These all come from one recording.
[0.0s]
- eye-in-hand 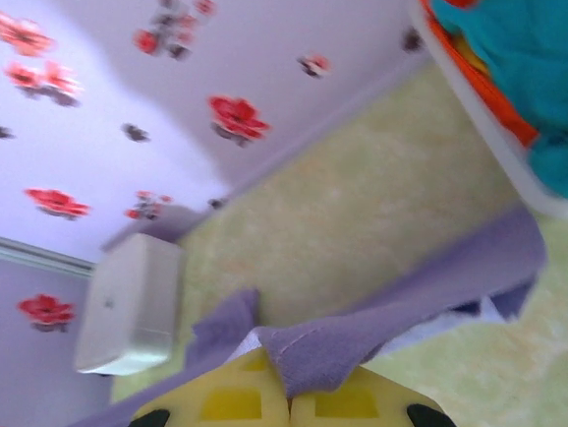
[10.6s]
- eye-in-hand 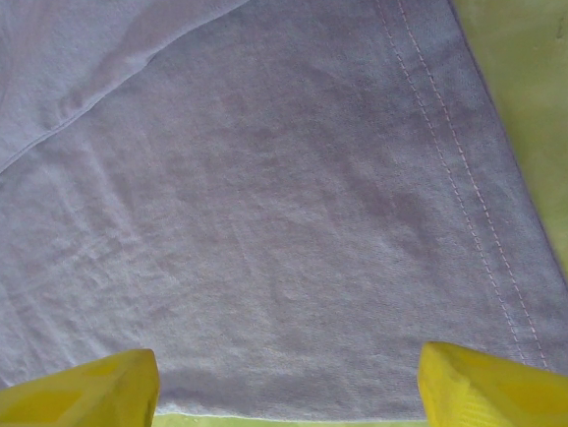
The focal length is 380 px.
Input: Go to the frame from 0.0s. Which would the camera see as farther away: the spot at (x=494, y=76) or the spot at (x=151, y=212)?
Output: The more distant is the spot at (x=151, y=212).
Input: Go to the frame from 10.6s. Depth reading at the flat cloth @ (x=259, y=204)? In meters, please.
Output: 0.170m, roughly.
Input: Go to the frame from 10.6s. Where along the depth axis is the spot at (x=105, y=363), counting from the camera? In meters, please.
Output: Close to 0.082m.
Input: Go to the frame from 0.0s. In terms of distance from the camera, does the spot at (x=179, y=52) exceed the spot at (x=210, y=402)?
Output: Yes
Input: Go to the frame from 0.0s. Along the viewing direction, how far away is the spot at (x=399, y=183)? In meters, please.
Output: Roughly 0.516m.
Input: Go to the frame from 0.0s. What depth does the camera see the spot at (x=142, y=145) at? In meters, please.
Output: Looks like 0.668m.
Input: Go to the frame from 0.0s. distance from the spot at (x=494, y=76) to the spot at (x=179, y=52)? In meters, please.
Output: I'd say 0.402m.
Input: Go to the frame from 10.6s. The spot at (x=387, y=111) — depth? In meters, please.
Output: The spot at (x=387, y=111) sits about 0.143m away.
